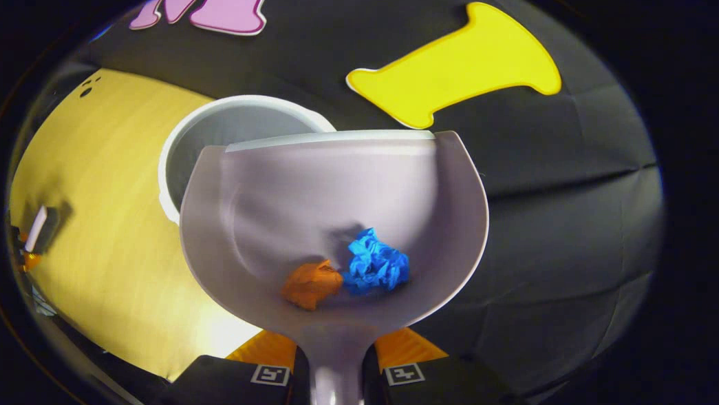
Where along the depth axis is the point at (x=347, y=228), counting from the camera?
=> It's 15.9 centimetres away.
Report the point-to-point distance between the point at (x=200, y=182) and the point at (x=162, y=300).
=> The distance is about 24.6 centimetres.
Report the depth value at the blue paper ball.
=> Somewhere near 14.5 centimetres.
What distance is the orange paper ball from the camera at?
=> Around 13.4 centimetres.
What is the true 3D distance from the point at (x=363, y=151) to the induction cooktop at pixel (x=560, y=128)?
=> I can't find the induction cooktop in this picture.
